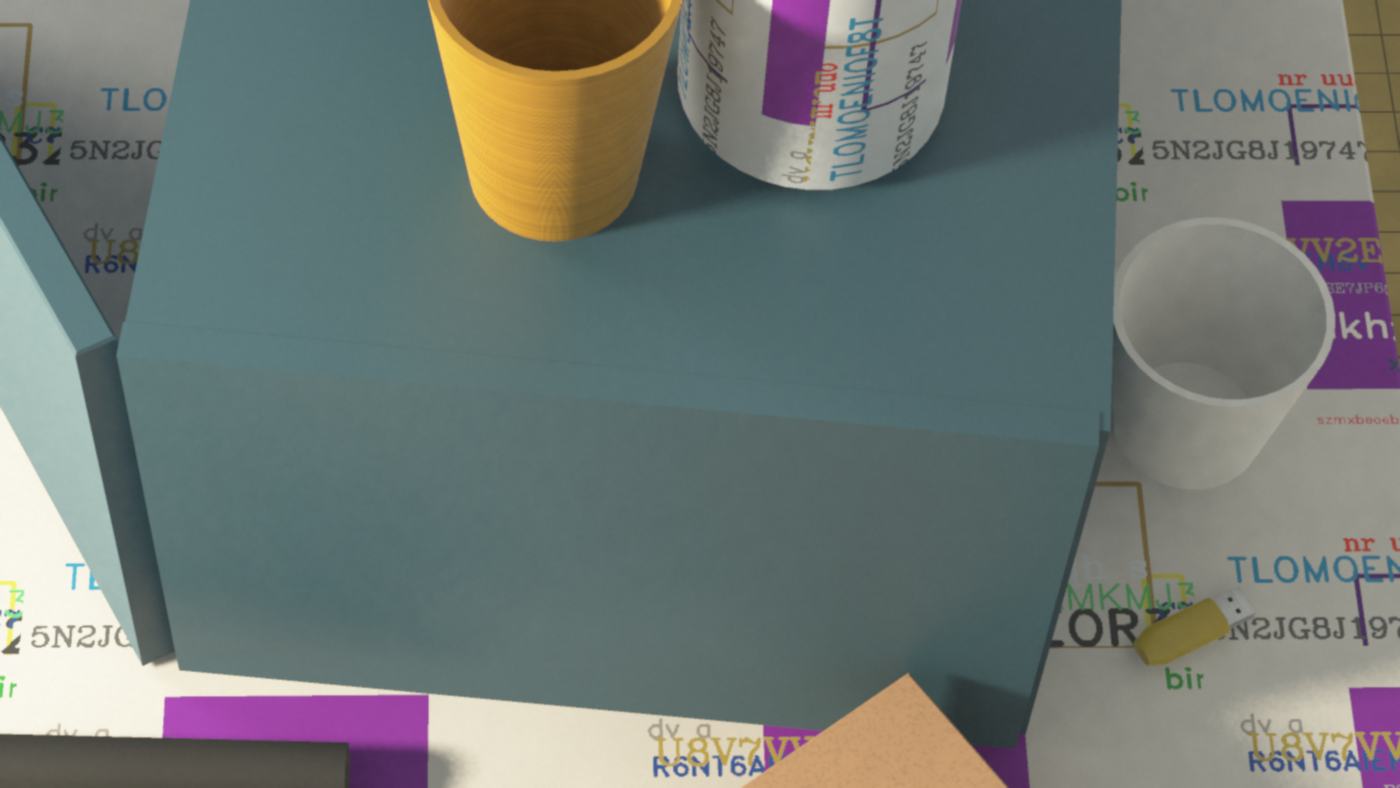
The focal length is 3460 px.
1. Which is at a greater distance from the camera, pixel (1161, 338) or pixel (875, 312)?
pixel (1161, 338)
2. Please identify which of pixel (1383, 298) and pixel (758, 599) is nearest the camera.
pixel (758, 599)
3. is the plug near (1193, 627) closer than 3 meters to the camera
yes
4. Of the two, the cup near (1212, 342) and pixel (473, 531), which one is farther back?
the cup near (1212, 342)
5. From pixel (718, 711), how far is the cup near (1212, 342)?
about 0.24 meters
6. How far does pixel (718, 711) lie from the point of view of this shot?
about 1.23 meters
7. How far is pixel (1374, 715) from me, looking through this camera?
about 1.24 meters
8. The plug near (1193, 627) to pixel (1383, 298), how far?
about 0.17 meters
